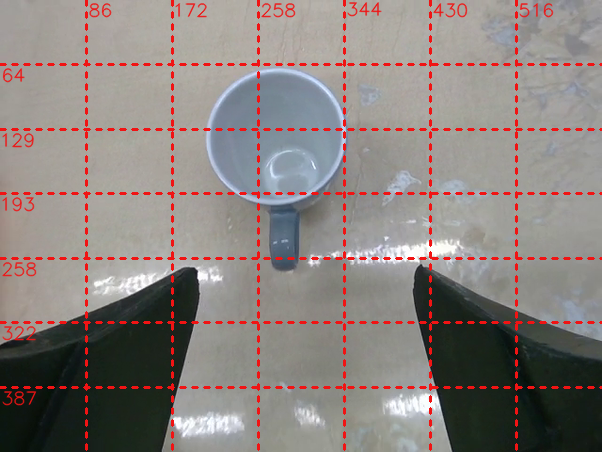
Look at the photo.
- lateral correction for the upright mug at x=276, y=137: left
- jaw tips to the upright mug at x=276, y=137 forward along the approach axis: 4.5 inches
